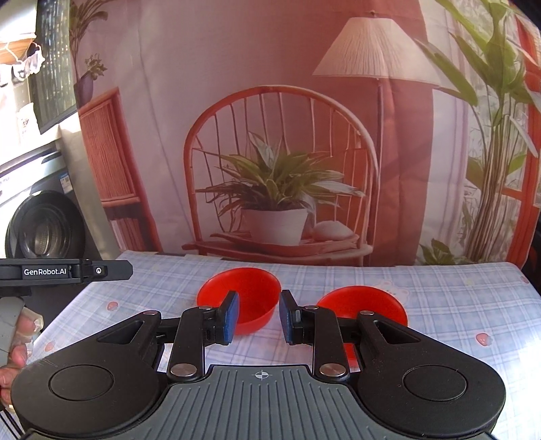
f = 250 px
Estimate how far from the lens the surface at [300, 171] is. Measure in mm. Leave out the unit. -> 481
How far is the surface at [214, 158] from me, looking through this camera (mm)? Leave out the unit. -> 508
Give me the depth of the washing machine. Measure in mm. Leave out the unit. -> 1015
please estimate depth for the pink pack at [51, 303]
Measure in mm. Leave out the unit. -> not in frame
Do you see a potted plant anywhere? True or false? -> true
